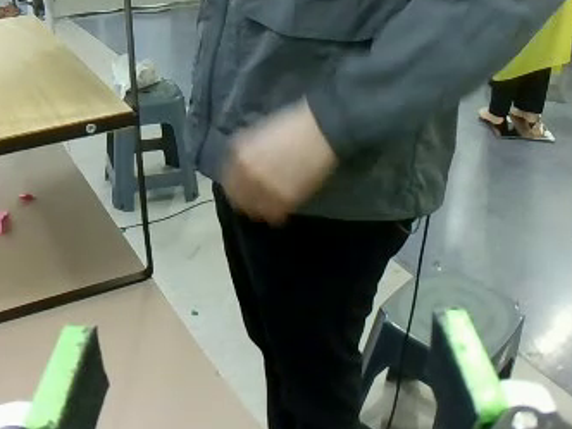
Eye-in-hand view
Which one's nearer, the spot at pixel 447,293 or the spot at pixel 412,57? spot at pixel 412,57
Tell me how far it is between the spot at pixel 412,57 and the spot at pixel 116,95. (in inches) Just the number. 9.8
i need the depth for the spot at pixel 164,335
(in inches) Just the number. 19.3
